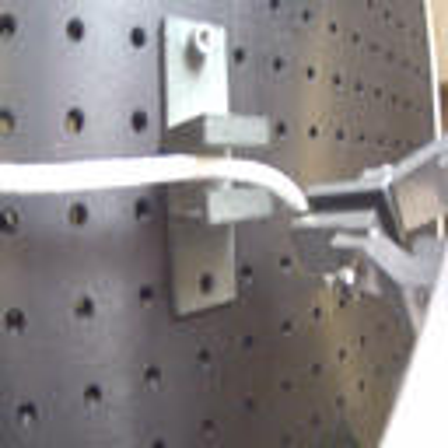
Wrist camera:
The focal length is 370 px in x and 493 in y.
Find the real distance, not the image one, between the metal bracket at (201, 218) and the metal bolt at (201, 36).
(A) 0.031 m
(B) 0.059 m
(B)
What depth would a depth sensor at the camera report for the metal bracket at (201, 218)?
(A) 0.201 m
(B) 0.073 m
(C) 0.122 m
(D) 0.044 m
(C)
